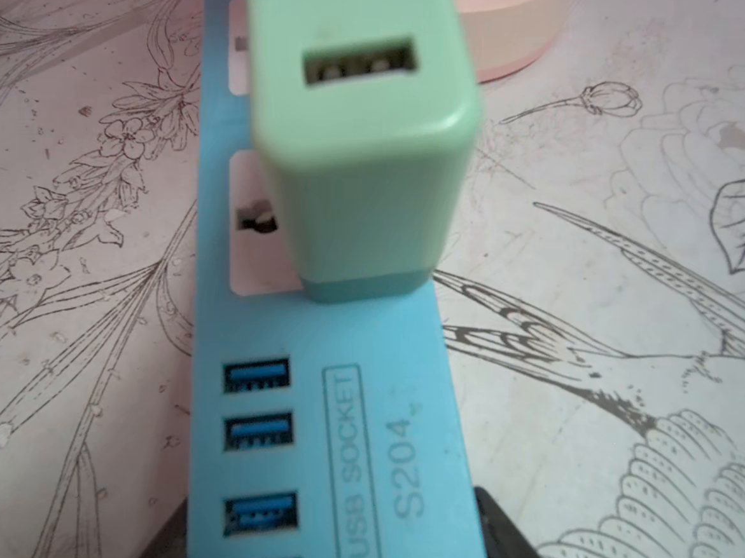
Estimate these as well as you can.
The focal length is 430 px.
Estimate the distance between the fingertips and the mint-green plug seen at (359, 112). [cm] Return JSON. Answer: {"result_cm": 8.2}
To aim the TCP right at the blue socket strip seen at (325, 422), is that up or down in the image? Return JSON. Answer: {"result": "up"}
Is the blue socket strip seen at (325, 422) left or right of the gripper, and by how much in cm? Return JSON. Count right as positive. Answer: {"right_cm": -0.3}
